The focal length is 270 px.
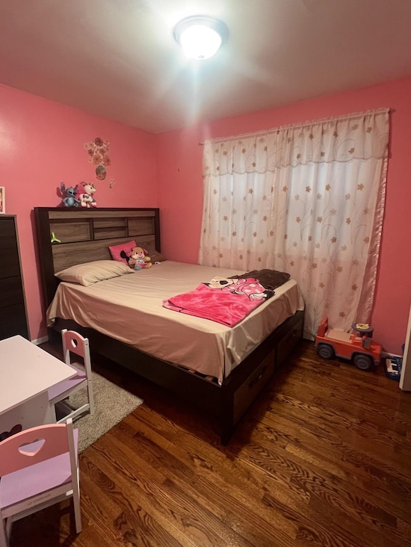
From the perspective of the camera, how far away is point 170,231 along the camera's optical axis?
3973 millimetres

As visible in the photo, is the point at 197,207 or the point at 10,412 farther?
the point at 197,207

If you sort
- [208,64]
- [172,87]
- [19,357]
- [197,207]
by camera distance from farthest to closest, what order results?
[197,207]
[172,87]
[208,64]
[19,357]

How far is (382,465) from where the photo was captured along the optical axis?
1.61 meters

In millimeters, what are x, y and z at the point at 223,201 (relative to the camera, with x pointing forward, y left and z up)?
(3287, -221, 913)

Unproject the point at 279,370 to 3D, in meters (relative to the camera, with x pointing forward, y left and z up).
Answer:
(2.51, -0.68, -0.88)

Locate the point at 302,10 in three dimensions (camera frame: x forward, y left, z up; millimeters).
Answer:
(1413, -547, 1486)

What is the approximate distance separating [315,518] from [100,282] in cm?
240

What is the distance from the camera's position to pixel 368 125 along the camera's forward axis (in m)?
2.32

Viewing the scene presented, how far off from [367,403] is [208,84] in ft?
9.59

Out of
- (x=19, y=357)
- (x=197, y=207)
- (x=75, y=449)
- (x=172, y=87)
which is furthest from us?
(x=197, y=207)

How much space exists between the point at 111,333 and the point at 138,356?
346 millimetres

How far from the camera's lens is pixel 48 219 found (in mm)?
2708

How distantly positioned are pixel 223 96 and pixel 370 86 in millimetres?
1325

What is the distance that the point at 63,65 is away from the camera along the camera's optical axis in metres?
1.97

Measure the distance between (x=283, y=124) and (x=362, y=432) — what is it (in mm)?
2808

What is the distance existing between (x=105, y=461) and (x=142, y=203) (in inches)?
120

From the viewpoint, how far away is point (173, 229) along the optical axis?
3.92 metres

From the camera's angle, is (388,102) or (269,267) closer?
(388,102)

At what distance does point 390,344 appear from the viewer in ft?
8.54

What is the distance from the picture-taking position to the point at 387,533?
1.29 meters

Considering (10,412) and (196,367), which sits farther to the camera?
(196,367)

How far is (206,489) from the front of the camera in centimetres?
149
